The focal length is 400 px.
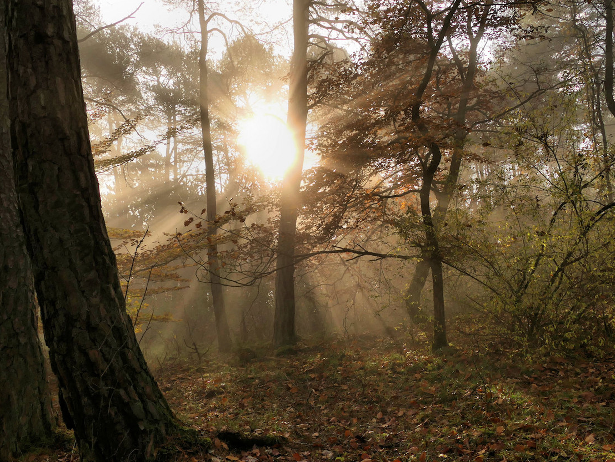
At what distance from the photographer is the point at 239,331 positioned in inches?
543

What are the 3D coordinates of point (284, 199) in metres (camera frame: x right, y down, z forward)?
(-0.53, -0.76, 9.36)

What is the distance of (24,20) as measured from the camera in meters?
2.68

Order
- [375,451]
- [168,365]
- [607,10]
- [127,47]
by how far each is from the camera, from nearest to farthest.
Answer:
[375,451] → [607,10] → [168,365] → [127,47]

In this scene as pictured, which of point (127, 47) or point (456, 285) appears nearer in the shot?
point (456, 285)

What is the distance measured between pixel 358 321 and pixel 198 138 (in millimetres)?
10362

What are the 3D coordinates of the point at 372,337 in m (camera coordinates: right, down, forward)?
(1.80, 2.93, 11.04)

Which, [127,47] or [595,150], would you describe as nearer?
[595,150]

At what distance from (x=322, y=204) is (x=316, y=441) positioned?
5.28 meters

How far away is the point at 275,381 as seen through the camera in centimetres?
721

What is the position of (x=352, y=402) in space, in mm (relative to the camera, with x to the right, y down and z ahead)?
(610, 2309, 5437)

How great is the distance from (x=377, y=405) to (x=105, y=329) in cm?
367

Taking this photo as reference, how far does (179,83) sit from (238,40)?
13.6ft

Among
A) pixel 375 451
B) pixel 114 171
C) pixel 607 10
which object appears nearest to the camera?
pixel 375 451

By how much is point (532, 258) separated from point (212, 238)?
19.6 ft

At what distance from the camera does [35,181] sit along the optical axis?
2634mm

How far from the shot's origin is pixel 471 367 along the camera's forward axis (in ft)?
18.9

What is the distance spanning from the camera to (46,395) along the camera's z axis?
4.10 metres

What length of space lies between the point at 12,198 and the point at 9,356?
1.57 metres

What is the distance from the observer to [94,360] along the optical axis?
8.79 ft

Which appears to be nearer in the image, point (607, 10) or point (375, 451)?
point (375, 451)

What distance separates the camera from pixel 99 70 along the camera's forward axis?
1428 cm

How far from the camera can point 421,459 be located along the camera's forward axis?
327cm
